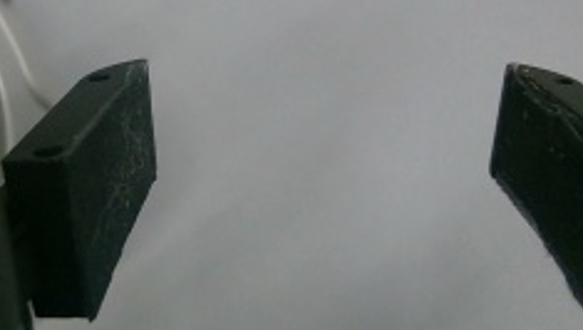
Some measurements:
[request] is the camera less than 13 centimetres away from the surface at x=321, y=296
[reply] nope
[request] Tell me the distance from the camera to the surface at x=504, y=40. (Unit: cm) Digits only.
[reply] 19.7
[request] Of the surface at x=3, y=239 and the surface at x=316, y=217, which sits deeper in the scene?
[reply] surface at x=316, y=217
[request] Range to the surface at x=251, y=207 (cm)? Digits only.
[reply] 17.6
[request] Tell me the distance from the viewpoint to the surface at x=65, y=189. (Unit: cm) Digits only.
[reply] 7.4
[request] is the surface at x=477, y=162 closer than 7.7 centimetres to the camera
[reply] nope
